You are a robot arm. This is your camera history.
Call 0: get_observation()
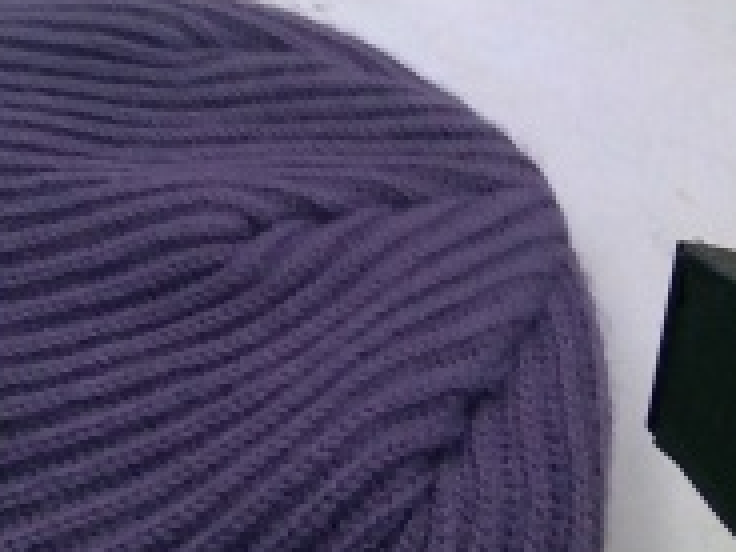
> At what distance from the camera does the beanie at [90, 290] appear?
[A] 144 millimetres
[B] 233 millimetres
[A]
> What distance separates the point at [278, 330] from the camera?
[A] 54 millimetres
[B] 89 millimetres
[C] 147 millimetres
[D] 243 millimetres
[C]
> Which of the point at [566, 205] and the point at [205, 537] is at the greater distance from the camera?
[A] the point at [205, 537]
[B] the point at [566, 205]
[B]
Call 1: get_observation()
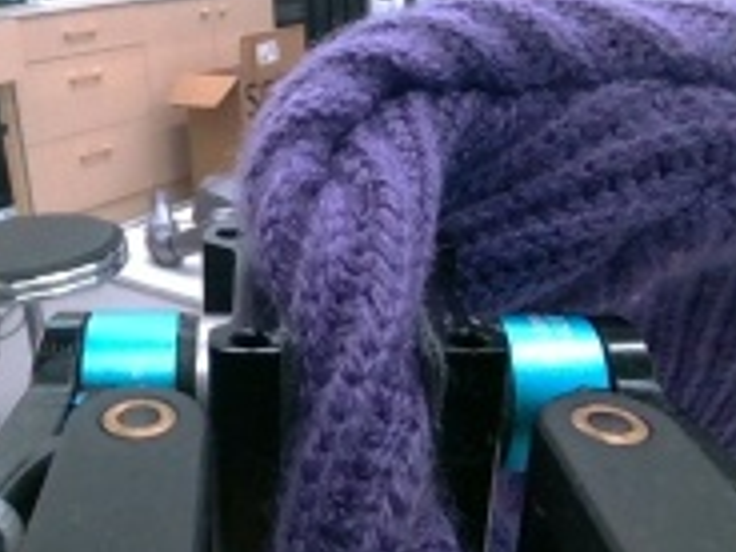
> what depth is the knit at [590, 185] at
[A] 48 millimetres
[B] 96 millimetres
[B]
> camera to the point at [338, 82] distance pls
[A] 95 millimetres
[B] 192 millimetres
[A]
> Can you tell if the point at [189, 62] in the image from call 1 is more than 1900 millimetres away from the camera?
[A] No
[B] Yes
[B]
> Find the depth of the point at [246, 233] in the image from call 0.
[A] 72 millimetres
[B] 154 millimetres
[B]
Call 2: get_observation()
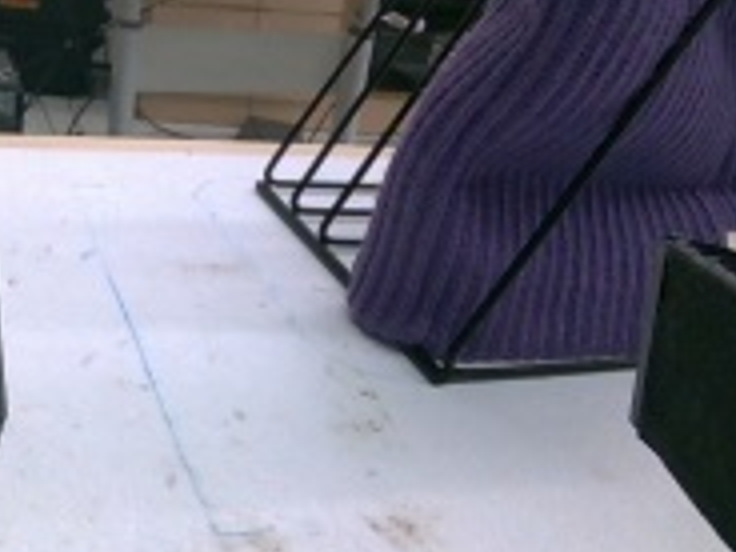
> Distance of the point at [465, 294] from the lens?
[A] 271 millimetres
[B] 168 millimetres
[A]
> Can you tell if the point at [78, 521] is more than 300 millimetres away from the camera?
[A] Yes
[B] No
[B]
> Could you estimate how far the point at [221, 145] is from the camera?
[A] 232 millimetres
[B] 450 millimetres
[B]
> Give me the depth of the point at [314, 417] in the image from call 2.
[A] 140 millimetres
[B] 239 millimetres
[B]
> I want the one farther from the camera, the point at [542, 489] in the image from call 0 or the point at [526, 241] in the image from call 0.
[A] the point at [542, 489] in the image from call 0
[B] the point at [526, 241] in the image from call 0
[B]
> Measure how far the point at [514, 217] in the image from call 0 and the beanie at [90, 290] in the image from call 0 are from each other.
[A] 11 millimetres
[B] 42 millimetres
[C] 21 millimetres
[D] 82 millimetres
[D]
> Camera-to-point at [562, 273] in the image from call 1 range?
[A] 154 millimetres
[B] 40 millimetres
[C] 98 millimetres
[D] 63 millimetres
[C]
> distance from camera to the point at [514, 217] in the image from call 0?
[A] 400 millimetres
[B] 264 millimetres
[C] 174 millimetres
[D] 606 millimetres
[C]
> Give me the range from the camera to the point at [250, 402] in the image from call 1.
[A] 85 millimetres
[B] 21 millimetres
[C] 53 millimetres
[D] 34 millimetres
[A]
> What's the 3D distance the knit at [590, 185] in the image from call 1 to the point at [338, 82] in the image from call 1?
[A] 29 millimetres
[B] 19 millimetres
[A]
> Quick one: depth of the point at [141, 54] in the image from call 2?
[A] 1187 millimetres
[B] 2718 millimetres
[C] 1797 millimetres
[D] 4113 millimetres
[C]
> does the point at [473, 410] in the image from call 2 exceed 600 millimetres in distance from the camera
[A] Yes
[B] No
[B]
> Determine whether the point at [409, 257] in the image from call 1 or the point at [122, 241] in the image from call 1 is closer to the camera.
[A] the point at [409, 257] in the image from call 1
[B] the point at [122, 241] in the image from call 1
[A]
